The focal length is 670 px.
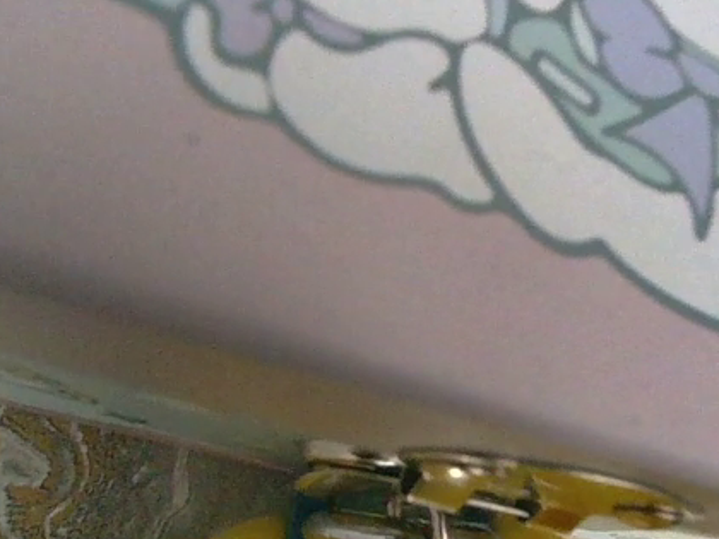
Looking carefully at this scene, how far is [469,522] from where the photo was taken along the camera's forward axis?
7.0 cm

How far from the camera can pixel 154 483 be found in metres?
0.094

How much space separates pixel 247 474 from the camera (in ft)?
0.325

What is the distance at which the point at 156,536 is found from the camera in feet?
0.302

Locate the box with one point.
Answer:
(334,240)

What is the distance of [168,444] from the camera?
3.79 inches

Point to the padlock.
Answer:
(382,527)
